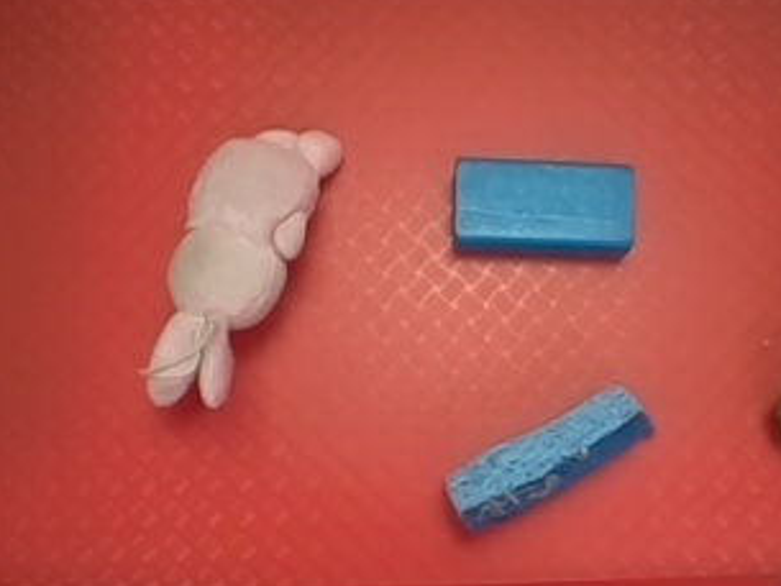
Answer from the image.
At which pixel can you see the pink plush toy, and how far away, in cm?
(236, 254), 28.0 centimeters
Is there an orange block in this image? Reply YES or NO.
NO
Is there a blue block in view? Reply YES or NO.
YES
